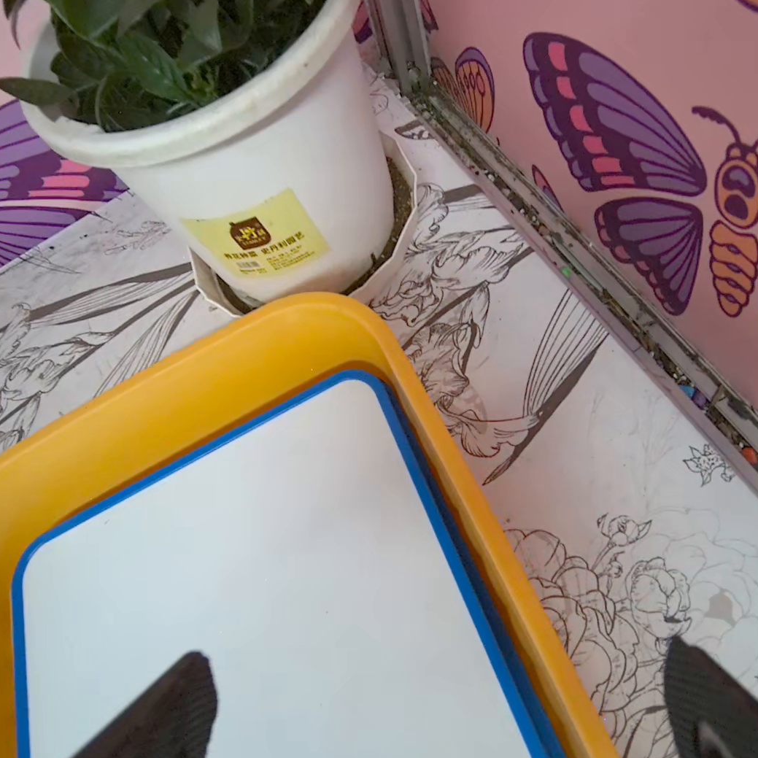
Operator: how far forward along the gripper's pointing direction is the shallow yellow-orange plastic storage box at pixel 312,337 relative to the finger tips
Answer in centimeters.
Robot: 17.6 cm
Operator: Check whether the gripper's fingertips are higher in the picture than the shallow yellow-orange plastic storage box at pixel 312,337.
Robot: no
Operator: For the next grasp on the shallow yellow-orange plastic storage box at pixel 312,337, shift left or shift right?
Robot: left
